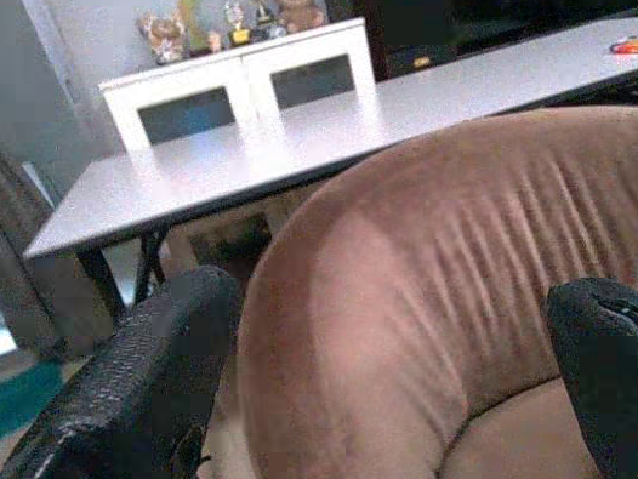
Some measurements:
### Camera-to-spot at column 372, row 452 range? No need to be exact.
The spot at column 372, row 452 appears at a camera distance of 45 cm.

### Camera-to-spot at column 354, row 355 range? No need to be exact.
The spot at column 354, row 355 appears at a camera distance of 50 cm.

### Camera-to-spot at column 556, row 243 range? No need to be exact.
The spot at column 556, row 243 appears at a camera distance of 67 cm.

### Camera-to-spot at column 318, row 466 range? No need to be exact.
The spot at column 318, row 466 appears at a camera distance of 43 cm.

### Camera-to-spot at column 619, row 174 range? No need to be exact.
The spot at column 619, row 174 appears at a camera distance of 68 cm.

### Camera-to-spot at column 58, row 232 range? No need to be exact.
The spot at column 58, row 232 appears at a camera distance of 76 cm.

